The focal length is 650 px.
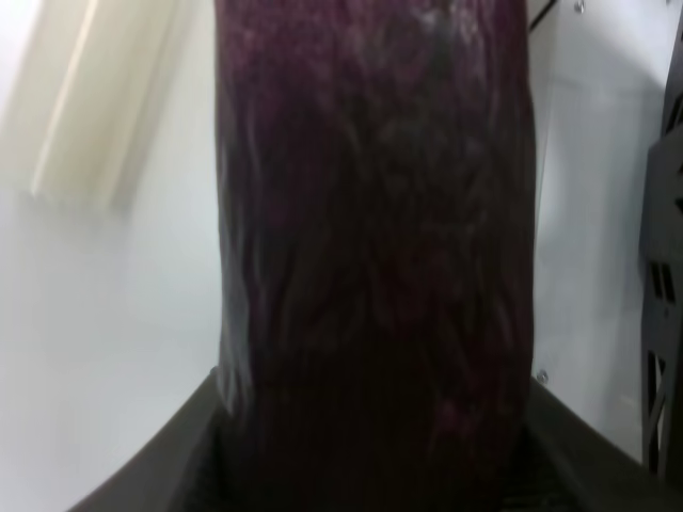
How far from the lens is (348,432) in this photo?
7.7 centimetres

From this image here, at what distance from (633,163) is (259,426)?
48.6 centimetres

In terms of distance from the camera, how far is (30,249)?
0.974 feet

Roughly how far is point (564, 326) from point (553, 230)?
73 millimetres

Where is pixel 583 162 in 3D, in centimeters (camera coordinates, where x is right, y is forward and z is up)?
(17.9, 49.2, 7.1)

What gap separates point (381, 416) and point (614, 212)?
469 mm

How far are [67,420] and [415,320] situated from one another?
0.28m

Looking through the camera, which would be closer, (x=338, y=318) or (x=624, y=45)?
(x=338, y=318)

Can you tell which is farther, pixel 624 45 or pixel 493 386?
pixel 624 45

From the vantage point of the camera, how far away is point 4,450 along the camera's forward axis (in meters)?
0.30

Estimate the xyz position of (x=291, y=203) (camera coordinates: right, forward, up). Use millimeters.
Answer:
(-6, 72, 6)

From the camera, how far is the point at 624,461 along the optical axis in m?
0.08

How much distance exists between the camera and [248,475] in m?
0.08

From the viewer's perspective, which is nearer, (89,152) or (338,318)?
(338,318)

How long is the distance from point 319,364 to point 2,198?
10.55 inches

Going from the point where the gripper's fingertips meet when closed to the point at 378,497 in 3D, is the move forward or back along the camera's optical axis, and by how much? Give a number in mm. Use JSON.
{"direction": "back", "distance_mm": 41}

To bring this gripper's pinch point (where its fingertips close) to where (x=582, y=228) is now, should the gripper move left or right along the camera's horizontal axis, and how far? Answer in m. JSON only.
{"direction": "right", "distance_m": 0.175}

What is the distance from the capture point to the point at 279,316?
0.07m

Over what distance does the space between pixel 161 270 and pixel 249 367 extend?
0.24 meters

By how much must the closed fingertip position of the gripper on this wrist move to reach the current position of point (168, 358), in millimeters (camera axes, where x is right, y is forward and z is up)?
(-87, 189, -20)

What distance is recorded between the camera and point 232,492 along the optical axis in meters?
0.08

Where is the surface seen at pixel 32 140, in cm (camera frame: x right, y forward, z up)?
(-12.2, 25.7, 4.6)

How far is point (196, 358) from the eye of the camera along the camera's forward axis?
312 millimetres

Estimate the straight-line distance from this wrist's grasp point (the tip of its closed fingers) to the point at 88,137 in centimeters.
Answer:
20.3

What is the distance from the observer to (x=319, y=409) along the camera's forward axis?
0.250ft

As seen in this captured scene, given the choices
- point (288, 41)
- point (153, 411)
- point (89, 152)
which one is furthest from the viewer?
point (153, 411)

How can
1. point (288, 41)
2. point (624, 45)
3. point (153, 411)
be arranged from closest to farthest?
point (288, 41), point (153, 411), point (624, 45)
